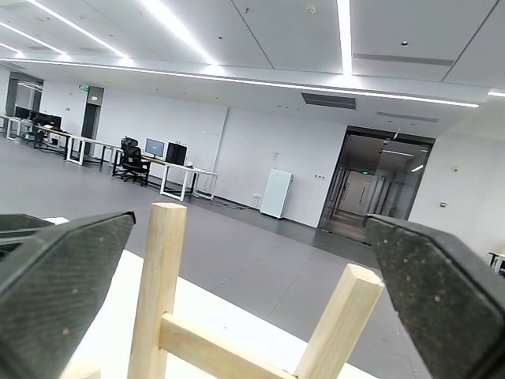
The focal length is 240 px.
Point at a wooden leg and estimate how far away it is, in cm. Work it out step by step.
Pixel: (167, 221)
Edges: (140, 289), (174, 294)
Apparent size = sqrt((174 - 140)^2 + (294 - 289)^2) = 34 px
Real size ≈ 2.7 cm
Depth = focal length * real size / apparent size = 240 * 2.7 / 34 = 19.1 cm
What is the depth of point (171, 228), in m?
0.189
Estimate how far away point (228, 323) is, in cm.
43.2
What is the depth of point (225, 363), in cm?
17.2
